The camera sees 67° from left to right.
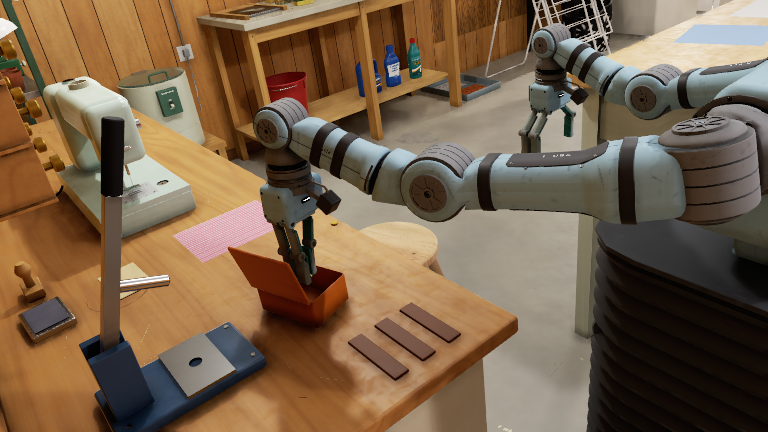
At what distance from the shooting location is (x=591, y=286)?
71.36 inches

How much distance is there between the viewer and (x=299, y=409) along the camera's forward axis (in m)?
0.759

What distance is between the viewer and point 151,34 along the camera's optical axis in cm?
320.1

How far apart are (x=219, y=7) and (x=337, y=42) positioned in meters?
0.856

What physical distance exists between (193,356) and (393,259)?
0.375 m

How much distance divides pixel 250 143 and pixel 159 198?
2.563 m

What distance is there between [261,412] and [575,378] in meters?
1.271

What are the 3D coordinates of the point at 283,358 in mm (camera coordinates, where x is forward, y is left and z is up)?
(849, 146, -207)

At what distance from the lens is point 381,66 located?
13.949 ft

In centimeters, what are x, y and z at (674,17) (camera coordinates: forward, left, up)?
(500.0, -248.6, 169.9)

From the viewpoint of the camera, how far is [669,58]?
1527mm

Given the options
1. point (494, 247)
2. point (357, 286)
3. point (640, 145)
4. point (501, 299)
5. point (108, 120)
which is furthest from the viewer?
point (494, 247)

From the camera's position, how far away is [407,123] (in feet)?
12.816

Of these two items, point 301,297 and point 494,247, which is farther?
point 494,247

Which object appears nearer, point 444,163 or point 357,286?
point 444,163

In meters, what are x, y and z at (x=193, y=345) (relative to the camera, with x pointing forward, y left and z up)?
(0.863, 0.281, -0.191)

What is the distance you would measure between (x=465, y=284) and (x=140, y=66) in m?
2.201

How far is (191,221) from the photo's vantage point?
127.9 centimetres

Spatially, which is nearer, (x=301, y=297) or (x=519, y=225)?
(x=301, y=297)

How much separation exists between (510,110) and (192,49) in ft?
6.634

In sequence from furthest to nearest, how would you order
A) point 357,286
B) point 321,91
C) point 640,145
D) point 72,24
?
point 321,91 > point 72,24 > point 357,286 > point 640,145

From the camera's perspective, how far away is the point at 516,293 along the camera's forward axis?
7.107ft

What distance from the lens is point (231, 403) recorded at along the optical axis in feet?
2.572
